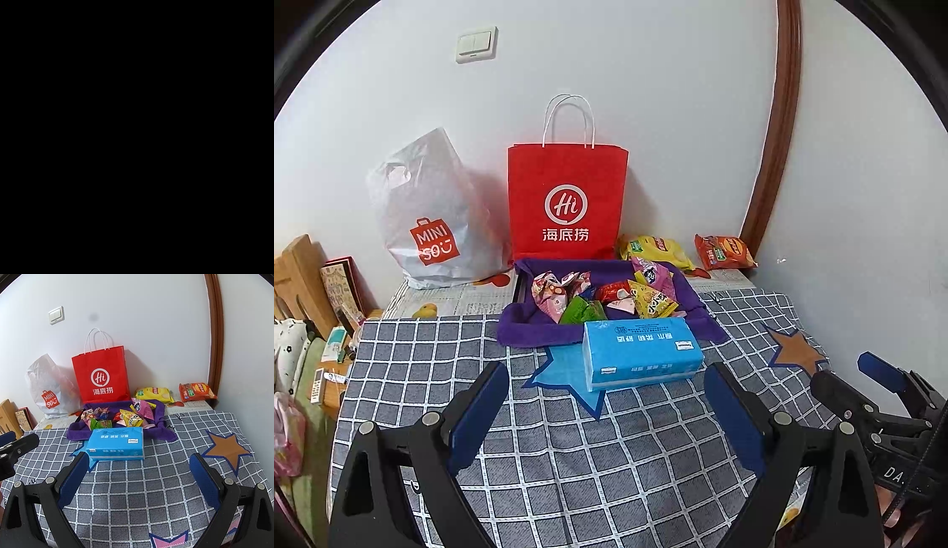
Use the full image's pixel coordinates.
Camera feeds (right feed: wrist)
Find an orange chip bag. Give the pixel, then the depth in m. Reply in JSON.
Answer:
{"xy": [727, 251], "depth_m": 0.678}

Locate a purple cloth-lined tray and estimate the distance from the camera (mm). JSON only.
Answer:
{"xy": [526, 327], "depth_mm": 368}

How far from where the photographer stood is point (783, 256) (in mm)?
633

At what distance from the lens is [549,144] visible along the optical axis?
455 millimetres

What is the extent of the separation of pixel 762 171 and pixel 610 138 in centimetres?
47.2

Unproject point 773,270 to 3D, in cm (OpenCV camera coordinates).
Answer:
(51.7, -6.8, 67.8)

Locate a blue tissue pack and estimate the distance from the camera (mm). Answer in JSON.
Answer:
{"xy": [638, 355], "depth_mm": 322}

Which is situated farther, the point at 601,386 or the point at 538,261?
the point at 538,261

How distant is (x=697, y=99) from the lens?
478 millimetres

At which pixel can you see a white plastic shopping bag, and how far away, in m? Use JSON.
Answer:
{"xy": [430, 215], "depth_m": 0.375}

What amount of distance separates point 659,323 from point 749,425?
30.5 centimetres

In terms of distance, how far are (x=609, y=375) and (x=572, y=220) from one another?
12.86 inches

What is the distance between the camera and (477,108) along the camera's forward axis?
0.40m

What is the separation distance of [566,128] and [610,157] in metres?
0.15

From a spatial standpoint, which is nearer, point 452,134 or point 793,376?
point 793,376

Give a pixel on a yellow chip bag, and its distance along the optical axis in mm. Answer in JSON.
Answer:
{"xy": [655, 249], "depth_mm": 618}

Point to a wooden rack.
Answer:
(299,274)

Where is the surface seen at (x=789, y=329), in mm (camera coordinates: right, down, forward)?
(420, 83, 480)

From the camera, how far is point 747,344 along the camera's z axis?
1.406 feet

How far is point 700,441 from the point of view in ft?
0.89

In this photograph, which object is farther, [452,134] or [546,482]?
[452,134]

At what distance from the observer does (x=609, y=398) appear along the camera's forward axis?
0.33 meters

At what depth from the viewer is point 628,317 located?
1.491 ft
